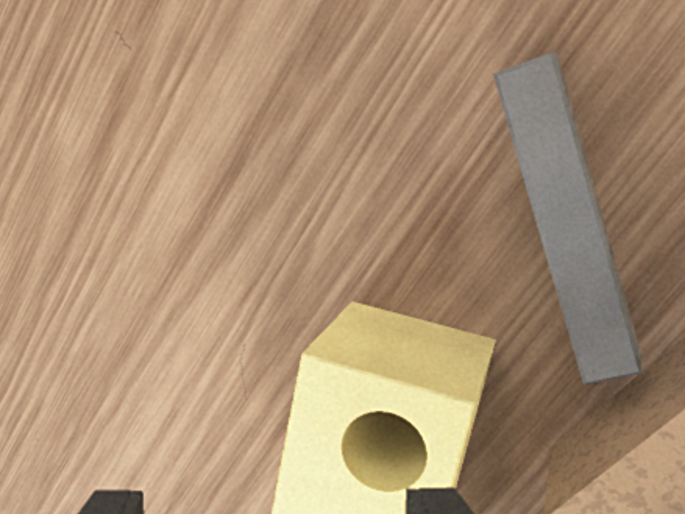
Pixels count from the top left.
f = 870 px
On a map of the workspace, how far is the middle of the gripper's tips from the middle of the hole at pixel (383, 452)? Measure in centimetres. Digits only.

1.0

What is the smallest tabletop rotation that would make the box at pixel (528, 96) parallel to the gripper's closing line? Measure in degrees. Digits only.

70

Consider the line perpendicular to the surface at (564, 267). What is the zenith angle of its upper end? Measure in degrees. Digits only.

0

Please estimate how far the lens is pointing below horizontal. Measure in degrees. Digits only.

71

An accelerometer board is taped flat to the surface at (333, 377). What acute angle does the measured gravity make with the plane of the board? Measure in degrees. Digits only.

90

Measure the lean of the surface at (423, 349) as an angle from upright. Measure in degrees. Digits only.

0

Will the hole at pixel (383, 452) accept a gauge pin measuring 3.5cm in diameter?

nope

